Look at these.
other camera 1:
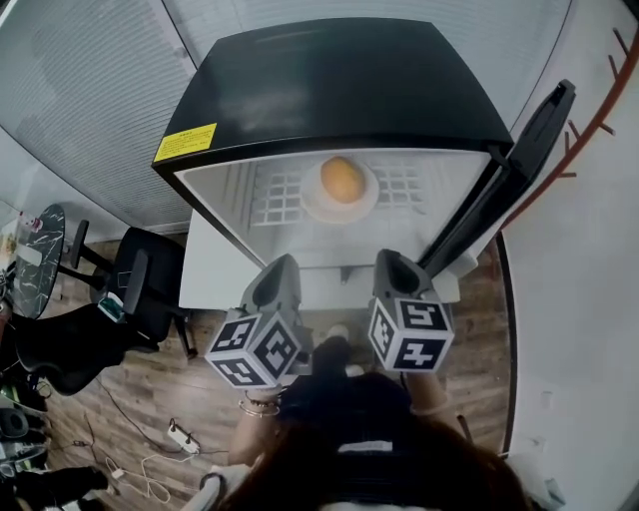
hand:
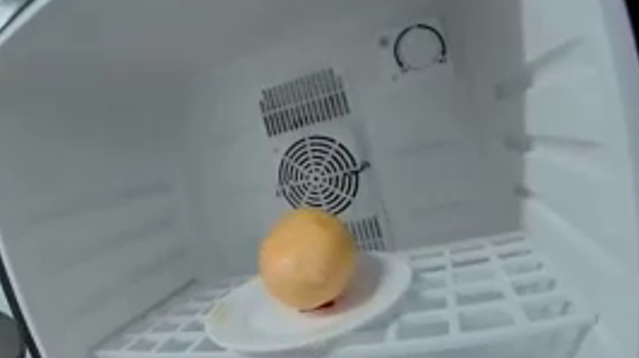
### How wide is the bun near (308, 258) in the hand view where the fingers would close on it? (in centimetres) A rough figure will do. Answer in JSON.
{"estimate_cm": 6}

